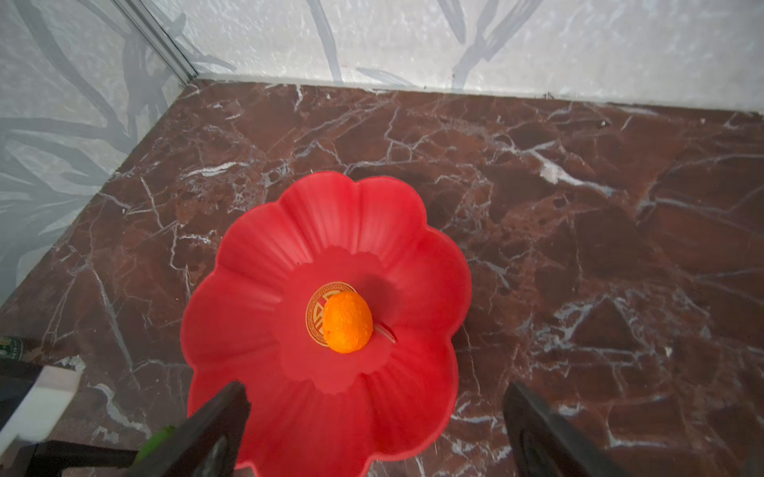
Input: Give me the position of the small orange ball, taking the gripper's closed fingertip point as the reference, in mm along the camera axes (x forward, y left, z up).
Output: (126, 18, -15)
